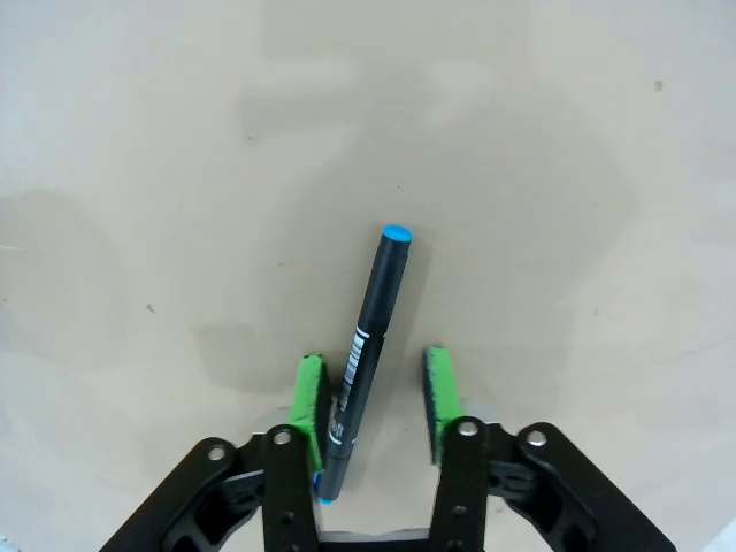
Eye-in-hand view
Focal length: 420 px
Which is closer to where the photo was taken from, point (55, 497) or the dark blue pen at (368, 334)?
The dark blue pen at (368, 334)
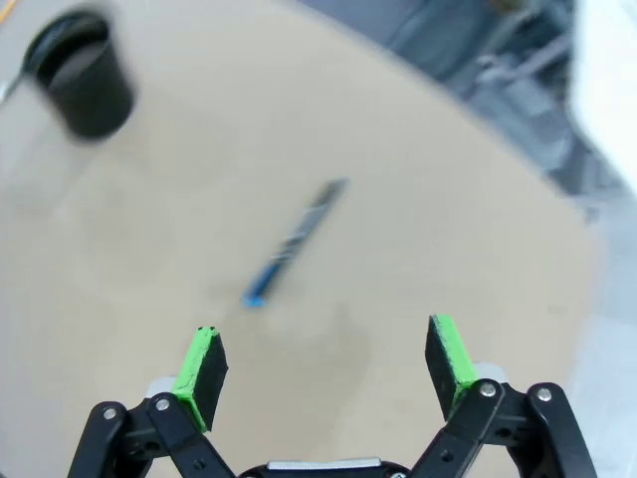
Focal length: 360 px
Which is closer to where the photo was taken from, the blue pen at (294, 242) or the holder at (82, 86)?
The holder
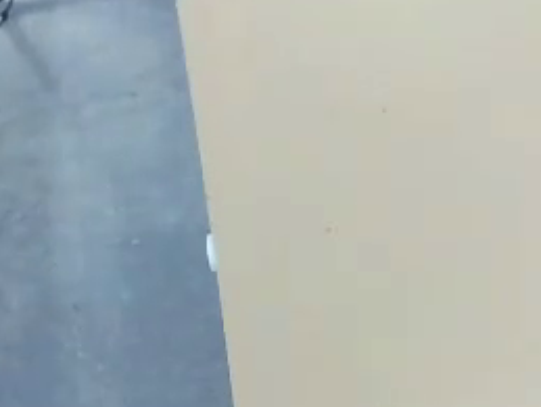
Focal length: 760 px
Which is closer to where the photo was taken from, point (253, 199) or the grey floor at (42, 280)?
Point (253, 199)
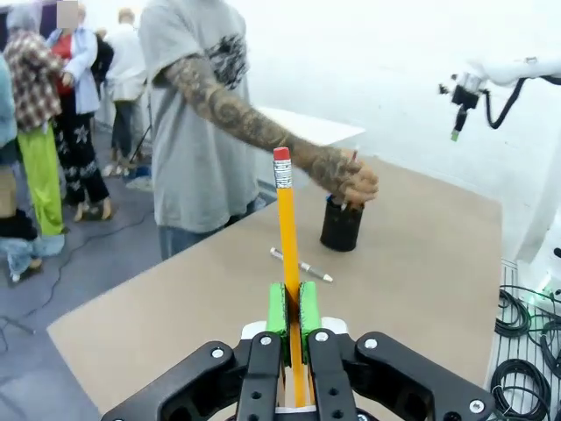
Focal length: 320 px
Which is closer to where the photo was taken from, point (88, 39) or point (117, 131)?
Point (88, 39)
